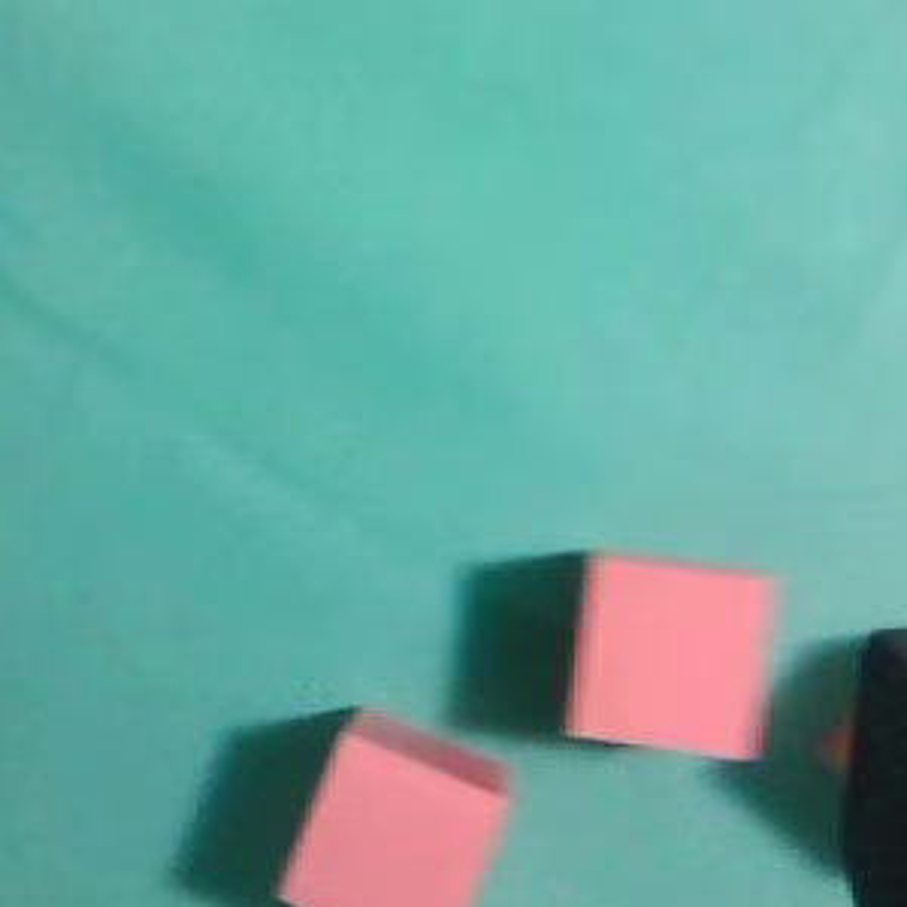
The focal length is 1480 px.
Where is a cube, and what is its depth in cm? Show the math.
Pixel: (391, 860)
Edge pixels: (312, 801), (486, 870)
Size in pixels = sqrt((486 - 312)^2 + (870 - 801)^2) = 187 px
Actual size ≈ 3.4 cm
Distance from the camera = focal length * actual size / size in pixels = 1480 * 3.4 / 187 = 26.9 cm
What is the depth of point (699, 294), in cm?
32.1
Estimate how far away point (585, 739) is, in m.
0.304
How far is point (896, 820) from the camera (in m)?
0.109
